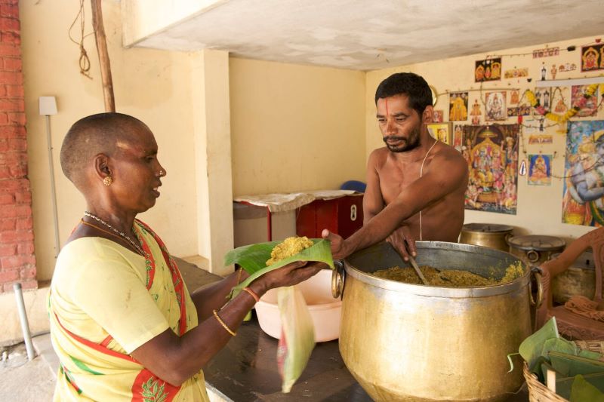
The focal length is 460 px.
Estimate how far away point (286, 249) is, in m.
1.326
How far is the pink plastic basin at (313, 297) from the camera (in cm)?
174.6
